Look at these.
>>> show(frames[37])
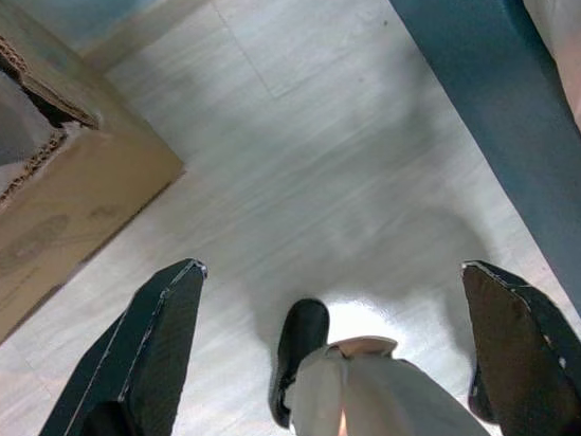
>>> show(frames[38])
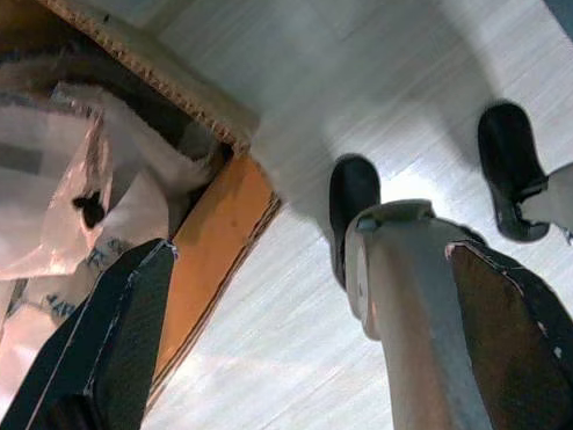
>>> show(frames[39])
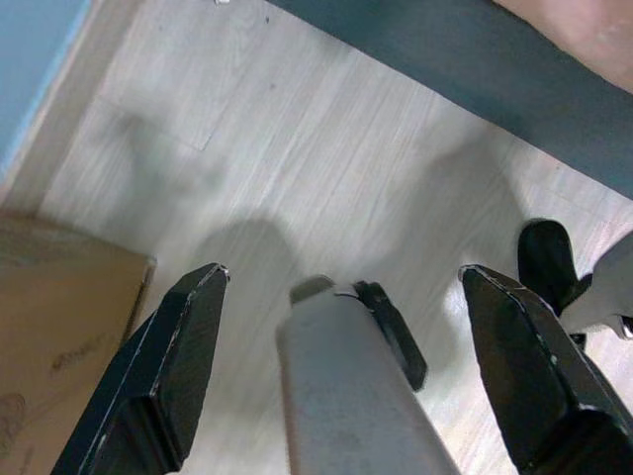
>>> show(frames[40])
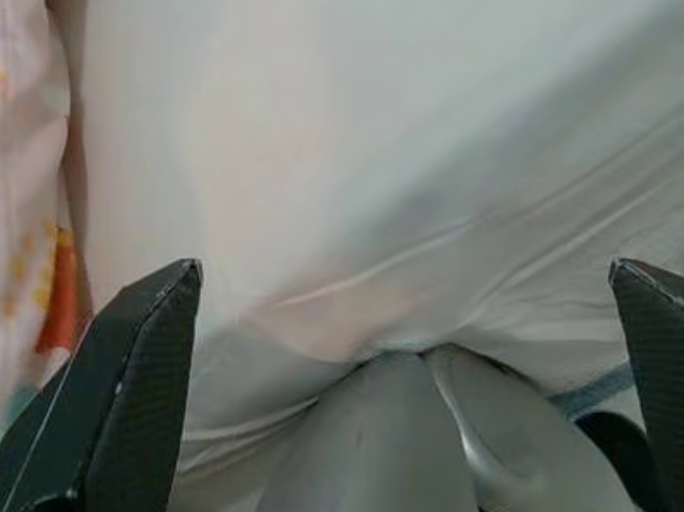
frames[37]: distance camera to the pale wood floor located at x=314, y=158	0.659 meters.
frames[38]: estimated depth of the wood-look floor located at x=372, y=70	0.607 meters.
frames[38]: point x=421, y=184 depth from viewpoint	0.633 meters.
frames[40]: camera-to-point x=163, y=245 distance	0.271 meters.
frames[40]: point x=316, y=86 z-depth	0.246 meters.
